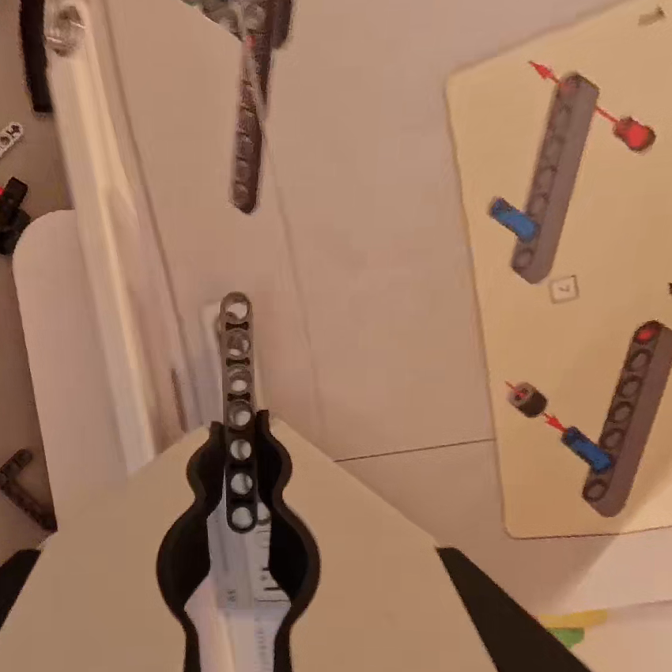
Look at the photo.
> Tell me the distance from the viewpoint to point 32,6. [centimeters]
approximately 34.8 centimeters
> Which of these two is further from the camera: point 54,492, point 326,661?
point 54,492
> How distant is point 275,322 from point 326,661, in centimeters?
approximately 10.0 centimeters
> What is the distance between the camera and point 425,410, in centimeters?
approximately 14.7 centimeters
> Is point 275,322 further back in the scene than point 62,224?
no
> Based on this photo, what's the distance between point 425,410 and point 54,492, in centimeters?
approximately 23.8 centimeters
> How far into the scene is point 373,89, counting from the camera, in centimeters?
approximately 15.5 centimeters
